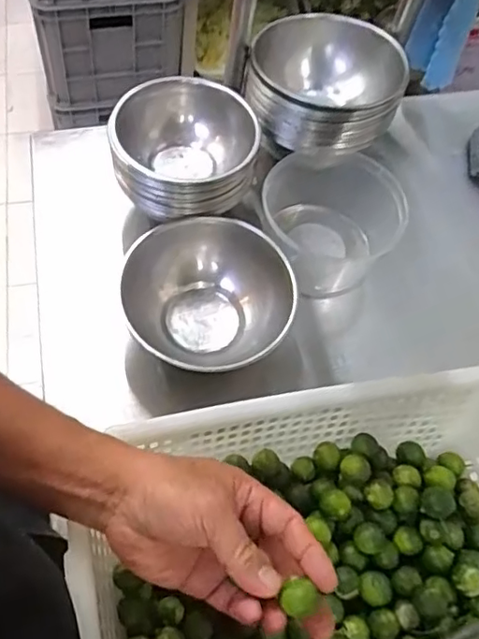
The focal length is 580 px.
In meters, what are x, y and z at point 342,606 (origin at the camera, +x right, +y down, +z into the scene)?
(0.077, 0.223, 0.478)

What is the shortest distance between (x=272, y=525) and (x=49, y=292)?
64.1 cm

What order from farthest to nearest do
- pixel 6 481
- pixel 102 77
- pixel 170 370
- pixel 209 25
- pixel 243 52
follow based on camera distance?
1. pixel 209 25
2. pixel 102 77
3. pixel 243 52
4. pixel 170 370
5. pixel 6 481

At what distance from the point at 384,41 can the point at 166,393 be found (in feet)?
1.48

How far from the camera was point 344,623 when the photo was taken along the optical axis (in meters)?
0.47

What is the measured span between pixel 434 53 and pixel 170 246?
397 mm

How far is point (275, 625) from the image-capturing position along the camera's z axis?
36.1 cm

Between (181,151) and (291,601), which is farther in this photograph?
(181,151)

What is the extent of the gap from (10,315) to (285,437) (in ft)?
4.27

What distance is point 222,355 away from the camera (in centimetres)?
59.4

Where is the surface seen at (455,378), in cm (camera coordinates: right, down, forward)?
(17.2, 4.7, 50.2)

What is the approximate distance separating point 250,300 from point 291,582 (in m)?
0.28

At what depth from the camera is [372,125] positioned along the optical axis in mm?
646

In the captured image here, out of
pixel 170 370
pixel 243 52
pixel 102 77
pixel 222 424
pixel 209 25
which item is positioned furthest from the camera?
pixel 209 25

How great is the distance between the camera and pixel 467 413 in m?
0.54

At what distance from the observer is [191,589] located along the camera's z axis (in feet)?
1.26

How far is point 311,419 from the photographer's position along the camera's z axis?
49.7cm

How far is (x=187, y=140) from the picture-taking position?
0.65 metres

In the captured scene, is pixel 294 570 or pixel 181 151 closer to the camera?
pixel 294 570

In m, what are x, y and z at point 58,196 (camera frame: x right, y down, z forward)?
(-0.268, -0.182, 0.818)

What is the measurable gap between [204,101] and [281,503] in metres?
0.43

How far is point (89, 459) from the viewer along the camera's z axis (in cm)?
37.2

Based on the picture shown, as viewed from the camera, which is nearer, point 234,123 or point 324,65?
point 234,123
